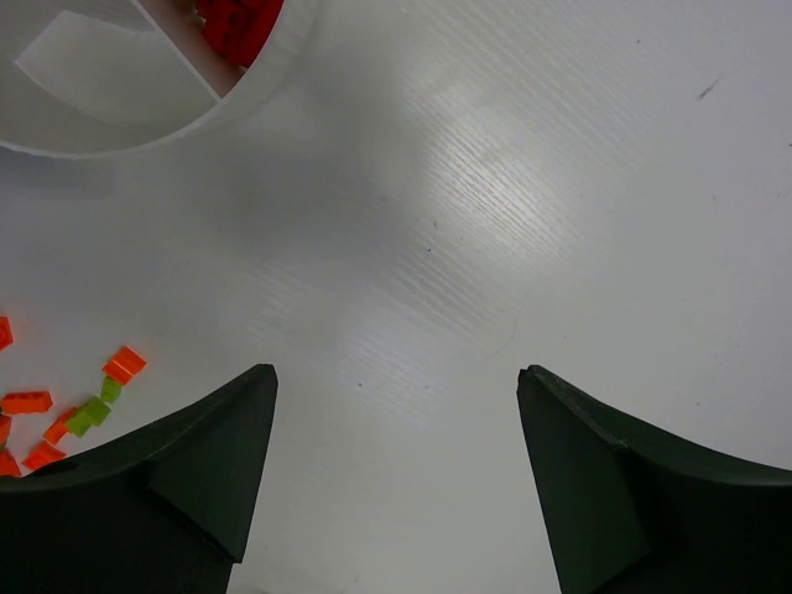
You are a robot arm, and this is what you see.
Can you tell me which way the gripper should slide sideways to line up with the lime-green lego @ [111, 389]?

left

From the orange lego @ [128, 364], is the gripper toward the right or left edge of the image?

right

